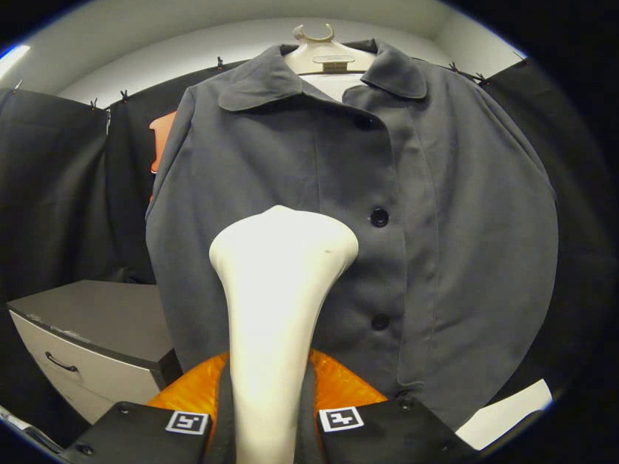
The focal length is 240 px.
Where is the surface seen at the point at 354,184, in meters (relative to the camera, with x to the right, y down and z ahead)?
(0.040, -0.047, 0.204)

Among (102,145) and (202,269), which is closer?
(202,269)

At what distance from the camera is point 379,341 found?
192 millimetres

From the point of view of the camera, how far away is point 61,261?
582mm

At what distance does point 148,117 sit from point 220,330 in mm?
1254

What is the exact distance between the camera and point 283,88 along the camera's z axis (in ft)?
0.665

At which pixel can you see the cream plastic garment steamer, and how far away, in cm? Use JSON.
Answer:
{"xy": [278, 307], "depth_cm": 11.4}

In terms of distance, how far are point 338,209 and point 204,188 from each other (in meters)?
0.129

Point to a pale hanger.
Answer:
(321, 51)

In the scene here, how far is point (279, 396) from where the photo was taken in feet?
0.274

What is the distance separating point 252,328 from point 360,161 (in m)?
0.173

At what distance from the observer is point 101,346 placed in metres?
0.199

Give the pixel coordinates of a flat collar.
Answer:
[396, 75]

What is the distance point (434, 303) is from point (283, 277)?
0.153 m

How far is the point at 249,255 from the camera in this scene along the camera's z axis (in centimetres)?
13.1

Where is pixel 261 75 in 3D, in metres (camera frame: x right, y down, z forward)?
(-0.043, -0.204, 0.215)

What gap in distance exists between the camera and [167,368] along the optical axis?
210mm

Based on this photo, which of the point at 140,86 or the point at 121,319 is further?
the point at 140,86

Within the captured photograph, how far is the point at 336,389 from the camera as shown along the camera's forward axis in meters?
0.085

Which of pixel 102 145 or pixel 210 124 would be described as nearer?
pixel 210 124
